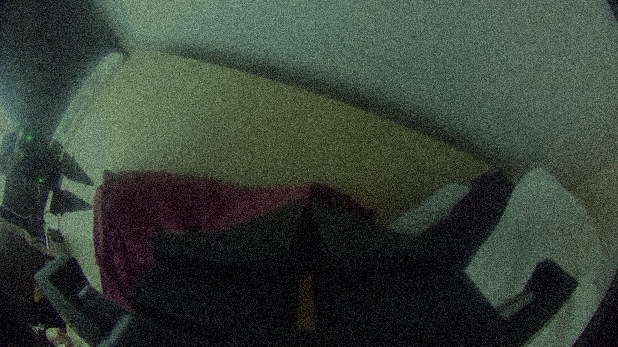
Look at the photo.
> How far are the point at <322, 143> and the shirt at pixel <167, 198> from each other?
25.5 centimetres.
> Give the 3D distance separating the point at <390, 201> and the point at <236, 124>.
27.5 centimetres.
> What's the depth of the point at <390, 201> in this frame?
28.8 centimetres.
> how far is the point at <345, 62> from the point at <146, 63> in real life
58.6 centimetres.
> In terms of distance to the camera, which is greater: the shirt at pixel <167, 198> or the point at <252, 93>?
The point at <252, 93>.
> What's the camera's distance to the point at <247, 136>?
35.3 centimetres.
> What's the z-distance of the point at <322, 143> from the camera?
33.7 centimetres.
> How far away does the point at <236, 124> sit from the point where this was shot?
36.5 centimetres.
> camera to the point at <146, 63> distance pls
50.6 centimetres.
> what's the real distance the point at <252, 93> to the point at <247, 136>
9.3 centimetres.
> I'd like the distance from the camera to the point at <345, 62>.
42.4 centimetres.
